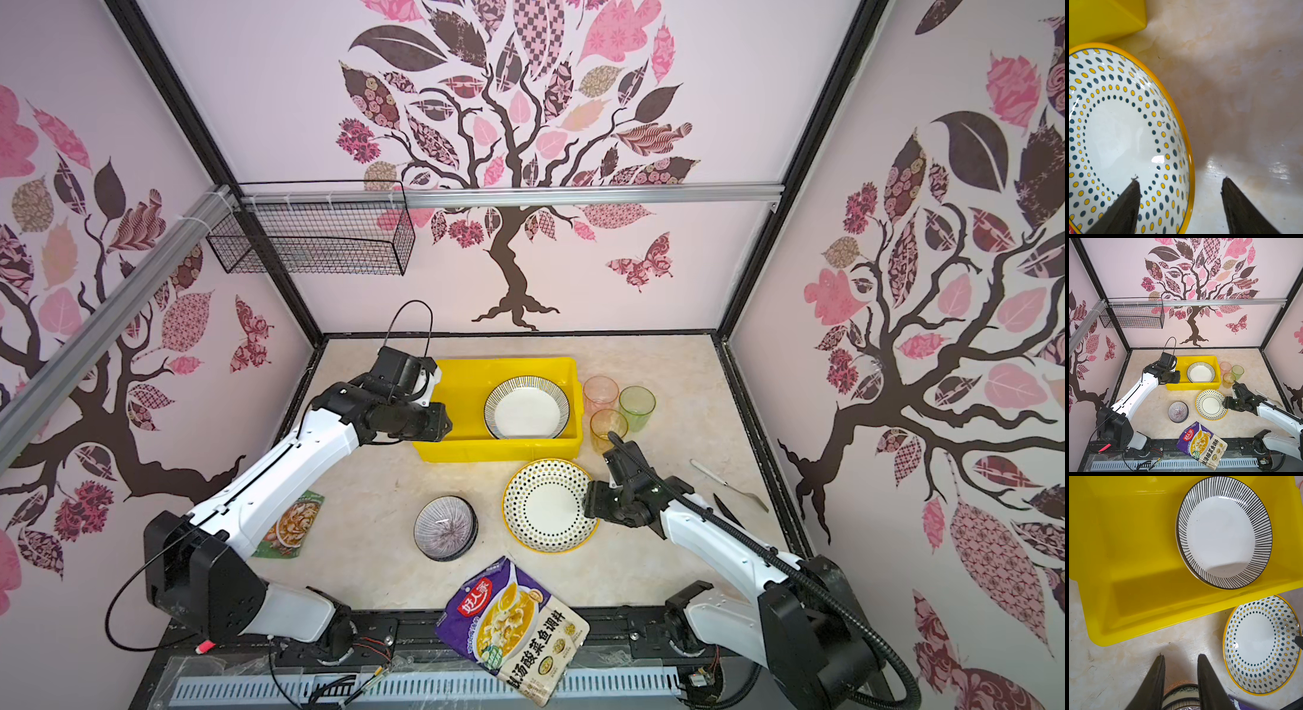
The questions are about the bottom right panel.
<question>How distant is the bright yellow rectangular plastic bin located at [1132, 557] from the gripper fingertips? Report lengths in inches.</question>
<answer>Approx. 8.4in</answer>
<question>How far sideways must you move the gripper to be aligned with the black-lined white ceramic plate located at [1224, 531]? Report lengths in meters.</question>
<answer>0.100m to the right</answer>
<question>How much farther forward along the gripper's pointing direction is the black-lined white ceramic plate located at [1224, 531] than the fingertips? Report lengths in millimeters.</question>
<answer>Approx. 244mm</answer>
